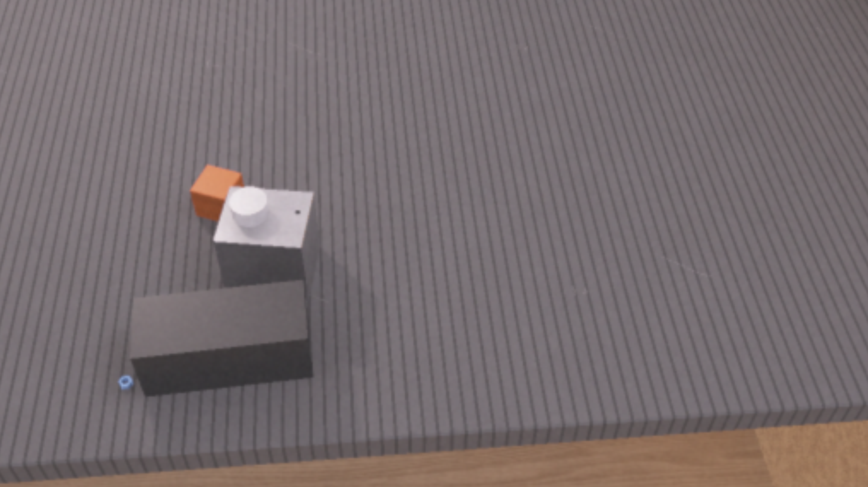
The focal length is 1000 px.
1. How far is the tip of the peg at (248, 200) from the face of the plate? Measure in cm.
1.6 centimetres
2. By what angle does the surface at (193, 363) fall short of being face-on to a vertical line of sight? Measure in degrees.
90°
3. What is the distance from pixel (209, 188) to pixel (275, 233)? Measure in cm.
12.2 centimetres
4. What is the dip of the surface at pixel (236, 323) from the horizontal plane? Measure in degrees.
0°
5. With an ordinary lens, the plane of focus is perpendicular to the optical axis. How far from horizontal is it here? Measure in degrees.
40°
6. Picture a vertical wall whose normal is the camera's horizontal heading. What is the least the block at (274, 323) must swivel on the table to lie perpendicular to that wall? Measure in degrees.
81°
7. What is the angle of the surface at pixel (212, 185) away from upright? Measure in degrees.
89°
